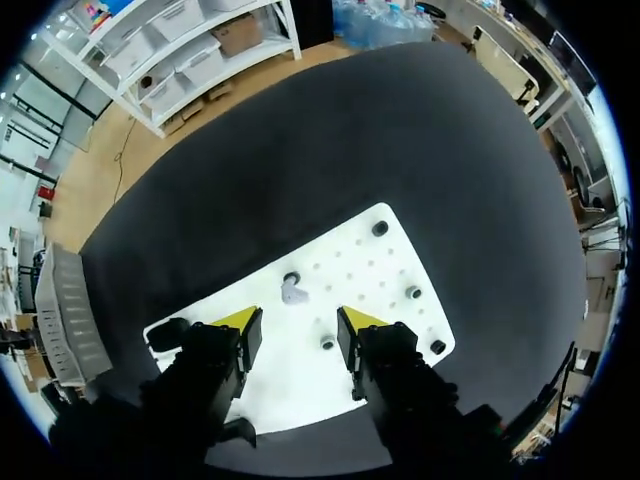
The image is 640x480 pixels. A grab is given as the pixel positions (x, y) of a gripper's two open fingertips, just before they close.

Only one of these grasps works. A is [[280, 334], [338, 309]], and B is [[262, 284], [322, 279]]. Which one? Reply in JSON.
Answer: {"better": "B", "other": "misses"}

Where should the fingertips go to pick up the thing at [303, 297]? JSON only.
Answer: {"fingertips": [[261, 301], [319, 270]]}

